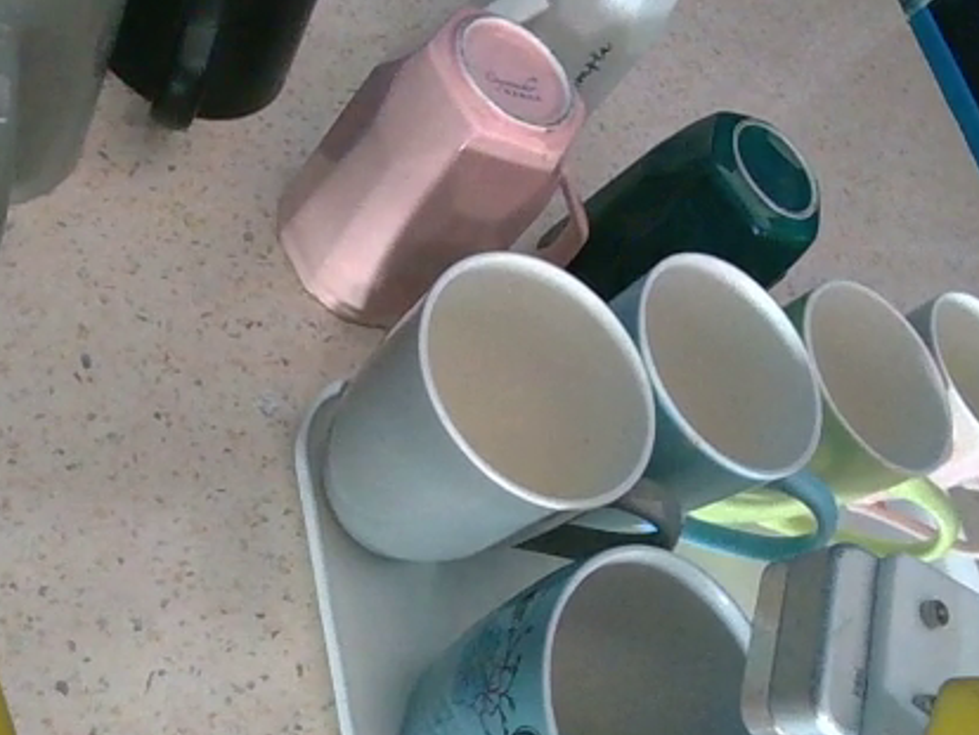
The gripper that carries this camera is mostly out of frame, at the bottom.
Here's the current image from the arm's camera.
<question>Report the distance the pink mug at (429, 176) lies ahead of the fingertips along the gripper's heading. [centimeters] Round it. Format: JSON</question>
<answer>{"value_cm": 24}</answer>
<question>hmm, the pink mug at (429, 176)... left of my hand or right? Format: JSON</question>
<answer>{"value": "left"}</answer>
